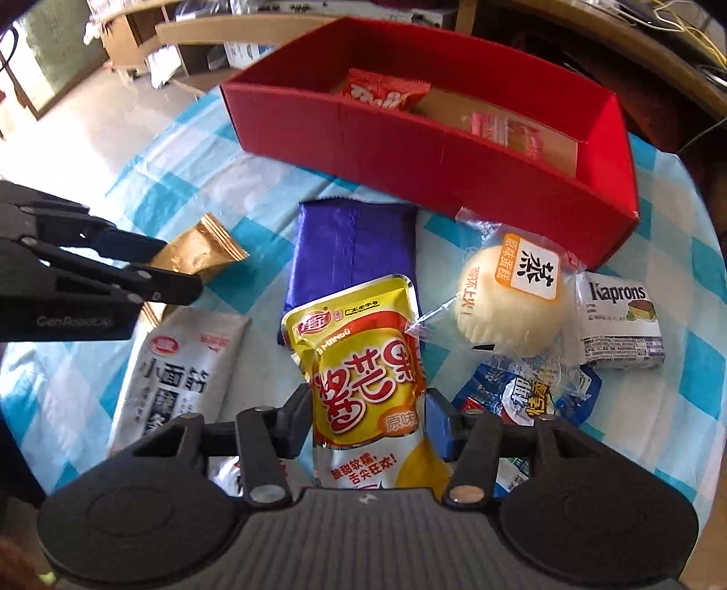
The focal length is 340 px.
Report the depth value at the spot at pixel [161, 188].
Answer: 240 mm
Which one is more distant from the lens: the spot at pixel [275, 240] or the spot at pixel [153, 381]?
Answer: The spot at pixel [275, 240]
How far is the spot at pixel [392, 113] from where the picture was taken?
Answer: 160 mm
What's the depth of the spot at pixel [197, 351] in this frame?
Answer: 171 mm
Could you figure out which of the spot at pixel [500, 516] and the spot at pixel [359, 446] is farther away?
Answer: The spot at pixel [359, 446]
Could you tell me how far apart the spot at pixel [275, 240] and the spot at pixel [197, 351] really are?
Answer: 88 mm
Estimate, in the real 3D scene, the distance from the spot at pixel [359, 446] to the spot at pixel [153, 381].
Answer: 120 mm
